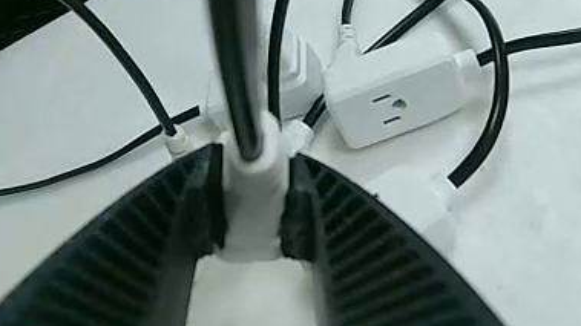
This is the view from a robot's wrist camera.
Is the white plug seen at (397, 89) more than 10 millimeters wide, edge to edge? Reply YES or NO.
YES
Roughly how long would you say the white plug seen at (397, 89) is? Answer in millimeters. Roughly is fine. Just the number.
58
